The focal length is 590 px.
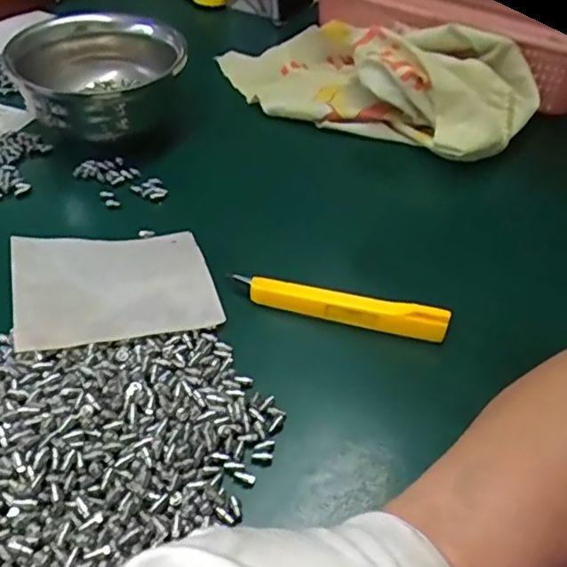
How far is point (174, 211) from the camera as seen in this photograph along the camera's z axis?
590mm

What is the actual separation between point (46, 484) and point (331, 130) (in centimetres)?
34.5

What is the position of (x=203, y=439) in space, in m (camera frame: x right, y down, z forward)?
(-0.038, 0.074, 0.280)

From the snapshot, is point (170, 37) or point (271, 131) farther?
point (271, 131)

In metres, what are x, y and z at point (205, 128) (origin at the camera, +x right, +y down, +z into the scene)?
(-0.069, -0.138, 0.525)

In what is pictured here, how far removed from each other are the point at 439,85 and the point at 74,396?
1.114 ft

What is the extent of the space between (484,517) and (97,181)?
339 millimetres

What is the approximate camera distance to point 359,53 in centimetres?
45.9

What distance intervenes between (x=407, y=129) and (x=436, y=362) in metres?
0.214

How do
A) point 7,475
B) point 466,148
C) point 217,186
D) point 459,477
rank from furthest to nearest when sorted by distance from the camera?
point 217,186 → point 466,148 → point 7,475 → point 459,477

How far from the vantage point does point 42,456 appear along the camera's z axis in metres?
0.258

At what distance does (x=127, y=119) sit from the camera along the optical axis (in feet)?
1.403

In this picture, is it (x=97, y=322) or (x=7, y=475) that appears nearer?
(x=7, y=475)

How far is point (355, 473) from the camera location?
0.279 metres

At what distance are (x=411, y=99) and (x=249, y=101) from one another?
0.140m

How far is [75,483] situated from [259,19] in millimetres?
541

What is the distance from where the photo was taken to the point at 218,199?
578 millimetres

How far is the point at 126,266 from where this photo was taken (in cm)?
36.2

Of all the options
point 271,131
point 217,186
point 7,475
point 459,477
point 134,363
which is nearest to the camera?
point 459,477

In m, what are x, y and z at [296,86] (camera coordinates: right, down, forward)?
(0.011, -0.171, 0.514)

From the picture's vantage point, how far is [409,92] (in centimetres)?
44.3

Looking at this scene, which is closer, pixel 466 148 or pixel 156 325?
pixel 156 325

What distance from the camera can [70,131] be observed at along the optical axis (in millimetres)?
431
